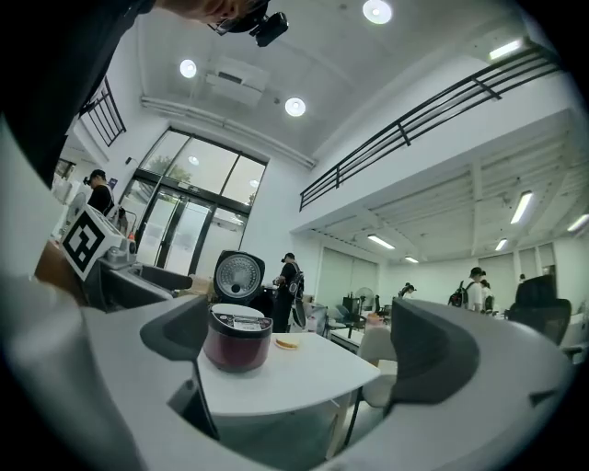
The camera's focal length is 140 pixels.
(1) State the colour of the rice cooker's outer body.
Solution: The rice cooker's outer body is dark red.
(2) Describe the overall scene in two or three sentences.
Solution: A wide fisheye view shows a bright indoor workspace with a high ceiling, tall windows and a railed upper level. In front of the gripper is a white table holding a rice cooker with its lid open and a small yellow-orange item beside it. Several people, some wearing caps, and various chairs are in the background.
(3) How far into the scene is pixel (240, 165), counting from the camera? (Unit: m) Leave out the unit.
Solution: 3.77
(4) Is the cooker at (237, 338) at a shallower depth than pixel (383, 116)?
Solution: Yes
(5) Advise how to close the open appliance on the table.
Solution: Push the raised lid down gently until it shuts.
